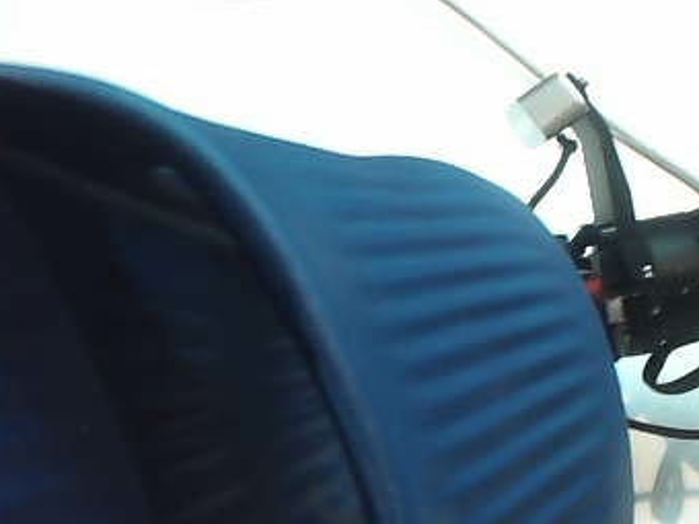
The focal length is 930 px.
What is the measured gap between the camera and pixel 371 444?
91 millimetres

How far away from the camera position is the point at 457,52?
1.998ft

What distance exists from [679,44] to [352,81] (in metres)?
0.25

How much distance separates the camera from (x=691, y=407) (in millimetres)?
486

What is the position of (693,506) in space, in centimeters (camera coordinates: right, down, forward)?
(17.1, 12.3, 45.6)

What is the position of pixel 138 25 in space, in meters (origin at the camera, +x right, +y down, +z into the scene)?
(-0.127, -0.144, 0.585)

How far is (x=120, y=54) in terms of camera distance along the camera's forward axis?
0.57 meters

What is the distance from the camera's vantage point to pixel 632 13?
655 mm

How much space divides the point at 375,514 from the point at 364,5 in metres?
0.57

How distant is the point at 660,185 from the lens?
0.57 meters

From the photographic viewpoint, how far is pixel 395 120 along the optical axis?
57.0 centimetres

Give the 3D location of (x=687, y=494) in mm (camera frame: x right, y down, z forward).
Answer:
(169, 117, 459)

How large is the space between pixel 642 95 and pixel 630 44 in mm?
50

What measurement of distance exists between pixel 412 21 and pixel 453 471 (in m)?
0.55

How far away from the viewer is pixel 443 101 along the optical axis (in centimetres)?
58.4

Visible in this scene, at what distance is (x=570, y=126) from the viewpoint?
1.342 ft

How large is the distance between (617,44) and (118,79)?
0.33m
